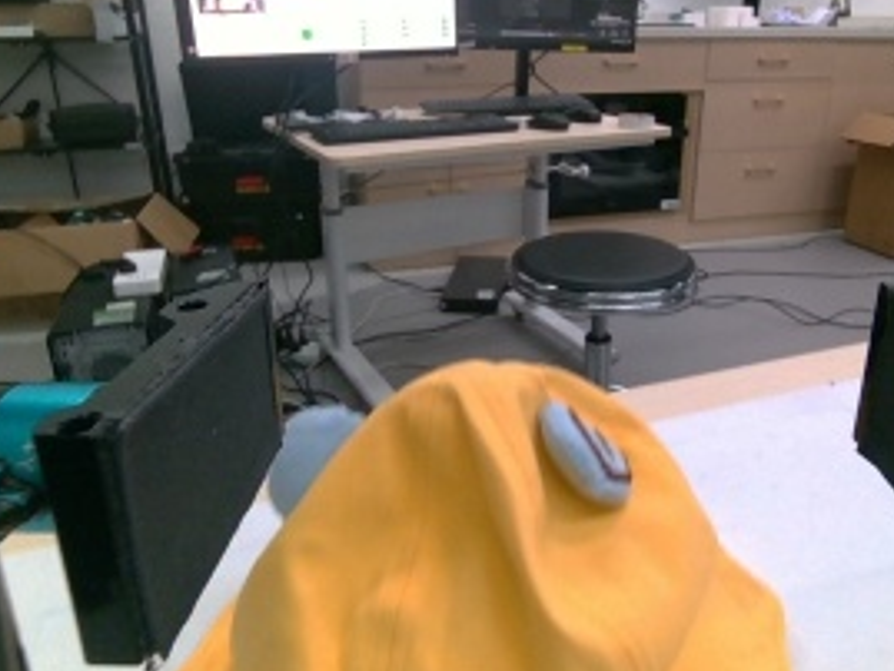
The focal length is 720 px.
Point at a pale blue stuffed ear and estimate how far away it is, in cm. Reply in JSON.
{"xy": [320, 426], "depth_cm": 25.3}
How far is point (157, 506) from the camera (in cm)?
6.8
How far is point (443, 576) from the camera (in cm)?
22.9
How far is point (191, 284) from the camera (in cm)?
156.0
